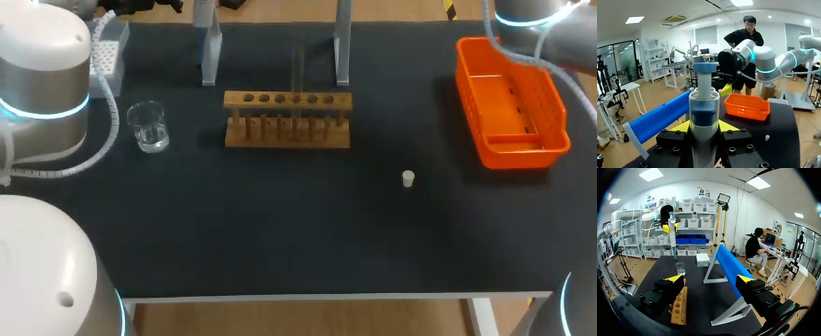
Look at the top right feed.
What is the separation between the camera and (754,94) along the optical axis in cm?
249.2

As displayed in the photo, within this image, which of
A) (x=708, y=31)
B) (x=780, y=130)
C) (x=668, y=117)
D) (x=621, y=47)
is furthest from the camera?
(x=708, y=31)

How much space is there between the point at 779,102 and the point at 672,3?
136.34 inches

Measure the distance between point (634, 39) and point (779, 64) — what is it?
239.72 inches

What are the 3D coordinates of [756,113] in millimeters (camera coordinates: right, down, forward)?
(279, 173, 552)

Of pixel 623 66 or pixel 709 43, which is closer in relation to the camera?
pixel 623 66

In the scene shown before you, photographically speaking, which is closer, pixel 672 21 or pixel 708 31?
pixel 672 21

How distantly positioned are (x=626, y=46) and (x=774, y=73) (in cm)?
611.5

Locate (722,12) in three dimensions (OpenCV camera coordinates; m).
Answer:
(0.555, -2.724, 3.273)

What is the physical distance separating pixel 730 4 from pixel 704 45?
12.027 ft

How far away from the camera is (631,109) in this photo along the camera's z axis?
2028 millimetres

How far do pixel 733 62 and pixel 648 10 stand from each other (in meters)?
3.22

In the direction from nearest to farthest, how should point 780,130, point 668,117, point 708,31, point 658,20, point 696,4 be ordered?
point 668,117, point 780,130, point 696,4, point 658,20, point 708,31

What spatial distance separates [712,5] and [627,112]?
395.1cm

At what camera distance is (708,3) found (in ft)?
7.88

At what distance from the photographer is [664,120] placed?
0.29 m

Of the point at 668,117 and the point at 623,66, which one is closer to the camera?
the point at 668,117

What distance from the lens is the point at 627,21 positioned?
2184 mm

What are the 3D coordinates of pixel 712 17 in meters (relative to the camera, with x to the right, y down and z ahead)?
(0.167, -2.753, 3.636)

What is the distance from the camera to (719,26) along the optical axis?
5151mm

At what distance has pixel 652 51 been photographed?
4.10 metres

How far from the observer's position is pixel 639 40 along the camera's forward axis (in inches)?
143.49

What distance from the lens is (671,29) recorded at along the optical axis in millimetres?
4782
